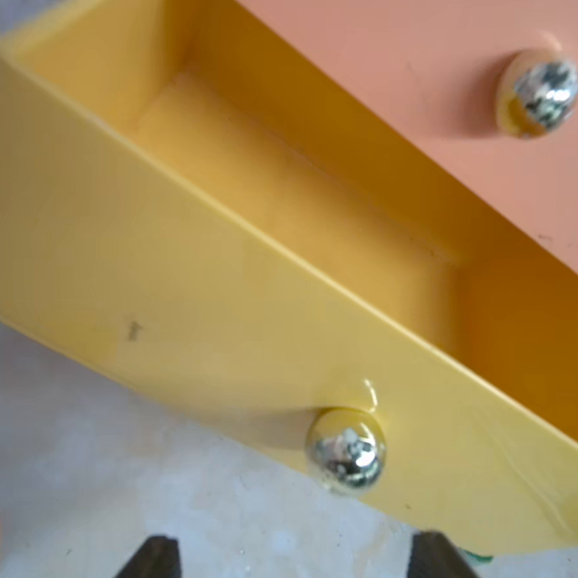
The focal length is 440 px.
Can you tell how far the pulled-out yellow drawer at x=208, y=230 is from the camera?
=> 86 mm
The silver knob at x=343, y=440 — how wide is it in reality?
=> 21 mm
Tell me the distance from the viewpoint to the silver knob at x=343, y=440.
=> 116 mm
